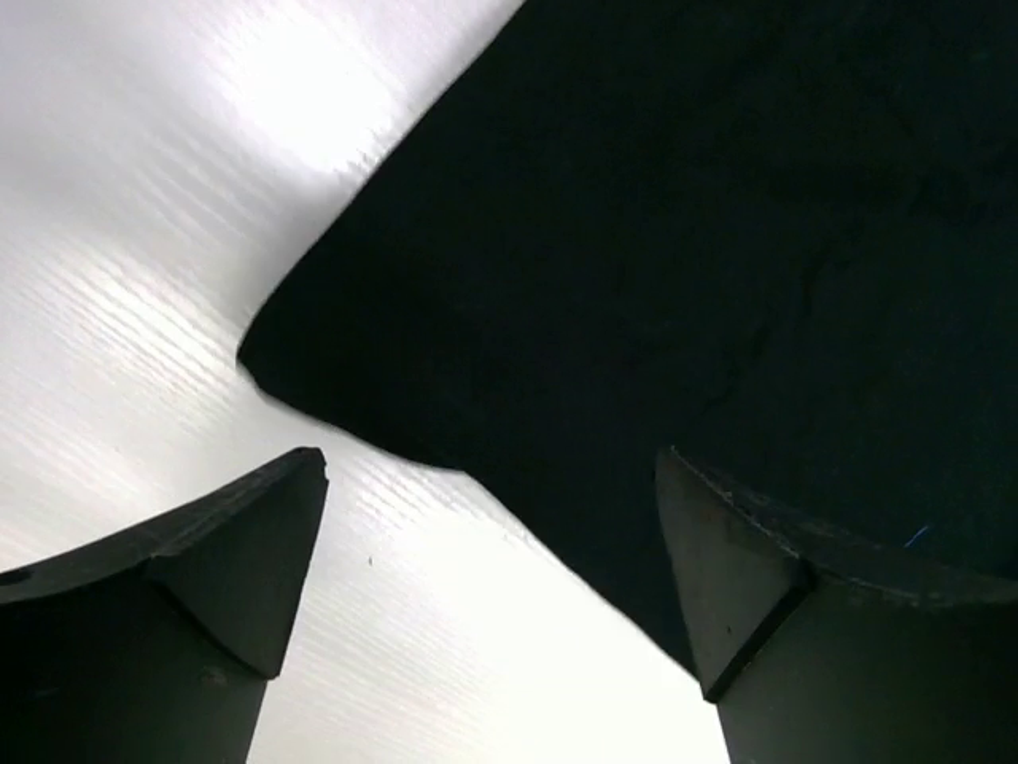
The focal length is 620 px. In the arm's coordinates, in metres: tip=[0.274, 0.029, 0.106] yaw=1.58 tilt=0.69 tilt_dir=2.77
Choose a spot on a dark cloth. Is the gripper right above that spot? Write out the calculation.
Dark cloth: pixel (711, 229)
Going straight down, the gripper lands at: (426, 374)
Gap right in the picture ≈ 0.117 m
Gap up in the picture ≈ 0.053 m
Picture right, in the arm's axes = (cos(yaw), sin(yaw)) = (cos(1.58), sin(1.58)) = (-0.009, 1.000)
Picture up, in the arm's axes = (-sin(yaw), cos(yaw)) = (-1.000, -0.009)
Move = gap right × picture right + gap up × picture up = 0.117 × (-0.009, 1.000) + 0.053 × (-1.000, -0.009) = (-0.054, 0.117) m
Target = tip + move = (0.274, 0.029) + (-0.054, 0.117) = (0.220, 0.146) m
Distance to move = √((-0.054)² + 0.117²) = 0.129 m
Lined up (within 0.02 m)? 0.129 ≥ 0.02, so no
